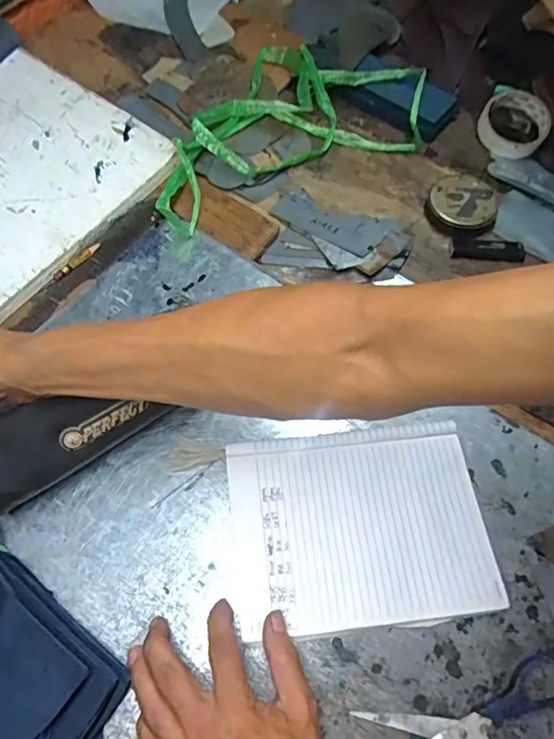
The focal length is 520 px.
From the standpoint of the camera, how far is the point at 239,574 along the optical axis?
40.4 cm

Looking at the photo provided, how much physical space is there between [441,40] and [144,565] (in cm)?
73.5

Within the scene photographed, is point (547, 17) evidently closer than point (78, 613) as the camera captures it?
No

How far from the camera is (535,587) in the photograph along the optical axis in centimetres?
39.9

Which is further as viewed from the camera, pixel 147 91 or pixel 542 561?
pixel 147 91

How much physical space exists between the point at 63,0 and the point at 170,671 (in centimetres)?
83.1

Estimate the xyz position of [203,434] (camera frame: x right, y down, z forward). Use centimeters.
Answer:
(-6.4, 5.7, 45.4)

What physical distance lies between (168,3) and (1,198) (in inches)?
16.70

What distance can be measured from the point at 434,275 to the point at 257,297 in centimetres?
31.7

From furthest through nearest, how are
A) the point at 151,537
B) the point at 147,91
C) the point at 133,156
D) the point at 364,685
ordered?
1. the point at 147,91
2. the point at 133,156
3. the point at 151,537
4. the point at 364,685

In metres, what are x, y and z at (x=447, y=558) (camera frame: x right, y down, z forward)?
(0.132, 0.146, 0.404)

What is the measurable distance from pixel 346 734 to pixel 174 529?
189mm

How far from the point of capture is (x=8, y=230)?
1.707 ft

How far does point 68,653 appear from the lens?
33.1cm

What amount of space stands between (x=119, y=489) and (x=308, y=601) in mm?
176

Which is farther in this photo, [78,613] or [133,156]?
[133,156]

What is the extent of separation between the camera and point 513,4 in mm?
734

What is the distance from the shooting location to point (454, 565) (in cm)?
40.1

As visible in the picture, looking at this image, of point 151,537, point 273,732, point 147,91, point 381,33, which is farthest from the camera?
point 381,33

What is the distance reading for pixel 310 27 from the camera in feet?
2.423

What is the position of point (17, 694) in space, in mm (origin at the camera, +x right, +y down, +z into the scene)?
(-158, 197, 317)

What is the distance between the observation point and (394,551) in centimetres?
40.9

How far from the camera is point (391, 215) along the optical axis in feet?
1.974
